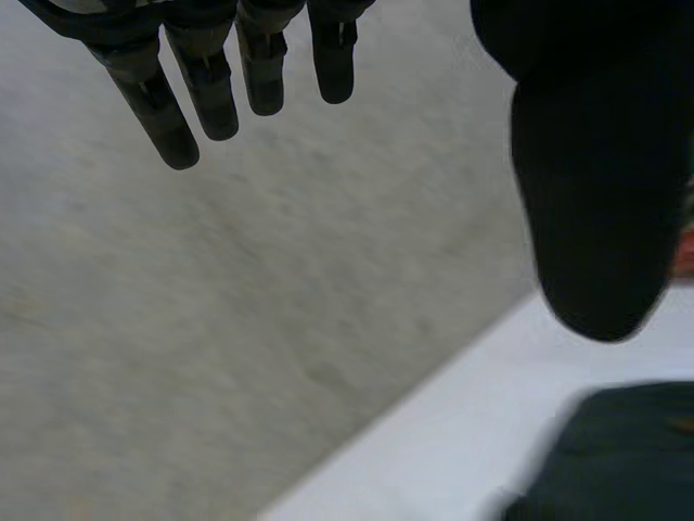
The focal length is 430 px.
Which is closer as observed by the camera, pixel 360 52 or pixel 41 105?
pixel 41 105

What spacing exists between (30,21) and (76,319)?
16.28 inches

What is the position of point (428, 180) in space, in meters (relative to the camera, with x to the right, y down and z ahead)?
(0.141, -0.146, 0.745)

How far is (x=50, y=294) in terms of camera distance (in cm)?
53.7

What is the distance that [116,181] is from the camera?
58.2 cm

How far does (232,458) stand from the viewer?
1.897ft

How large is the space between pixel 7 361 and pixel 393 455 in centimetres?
48.5

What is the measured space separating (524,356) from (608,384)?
0.525 ft

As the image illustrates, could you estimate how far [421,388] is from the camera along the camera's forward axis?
67.6 cm

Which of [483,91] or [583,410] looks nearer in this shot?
[583,410]

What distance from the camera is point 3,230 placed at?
53.1 cm

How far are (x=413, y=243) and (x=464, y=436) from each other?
335 mm

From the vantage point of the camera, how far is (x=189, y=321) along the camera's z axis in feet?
1.922

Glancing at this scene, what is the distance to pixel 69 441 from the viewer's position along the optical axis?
20.53 inches

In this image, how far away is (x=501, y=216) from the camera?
784 mm

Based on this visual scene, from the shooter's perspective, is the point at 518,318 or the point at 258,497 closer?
the point at 258,497

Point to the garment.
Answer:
(619, 455)

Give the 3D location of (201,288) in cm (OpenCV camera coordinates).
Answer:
(-20.6, 3.4, 59.8)
